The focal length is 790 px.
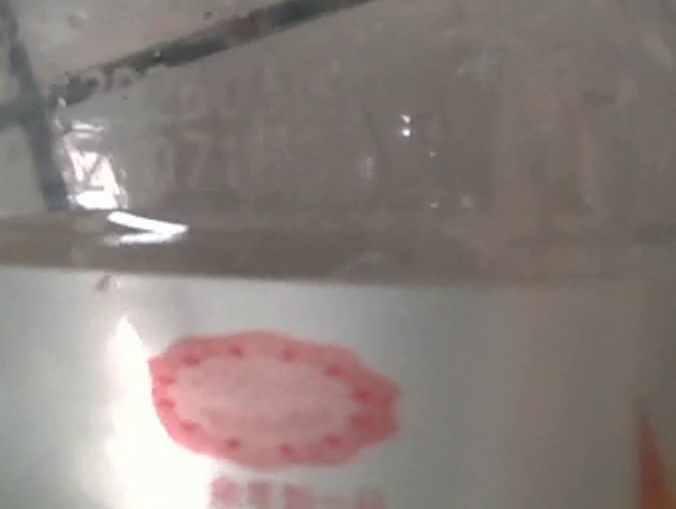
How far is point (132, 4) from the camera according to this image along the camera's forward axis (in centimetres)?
9.9

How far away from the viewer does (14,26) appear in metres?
0.101

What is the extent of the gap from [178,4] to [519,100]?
45 millimetres

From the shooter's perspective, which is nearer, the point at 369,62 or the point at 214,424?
the point at 214,424

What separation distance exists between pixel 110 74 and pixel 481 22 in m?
0.048

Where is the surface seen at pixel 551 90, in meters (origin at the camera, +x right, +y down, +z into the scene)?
(0.026, -0.020, 0.098)

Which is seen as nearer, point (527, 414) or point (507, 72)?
point (527, 414)

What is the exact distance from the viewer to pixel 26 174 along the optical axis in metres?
0.103

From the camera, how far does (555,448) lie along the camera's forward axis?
5.7cm

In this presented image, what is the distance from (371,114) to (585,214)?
0.029 m

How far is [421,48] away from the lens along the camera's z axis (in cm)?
9.7

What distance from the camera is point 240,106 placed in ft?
0.327

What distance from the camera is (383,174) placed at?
99 millimetres

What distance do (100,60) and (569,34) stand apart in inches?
2.35

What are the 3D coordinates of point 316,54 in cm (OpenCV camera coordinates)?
(-0.3, -2.5, 9.7)

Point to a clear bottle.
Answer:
(284, 292)

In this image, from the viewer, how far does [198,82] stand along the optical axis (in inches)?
3.92

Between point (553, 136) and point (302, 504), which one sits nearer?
point (302, 504)
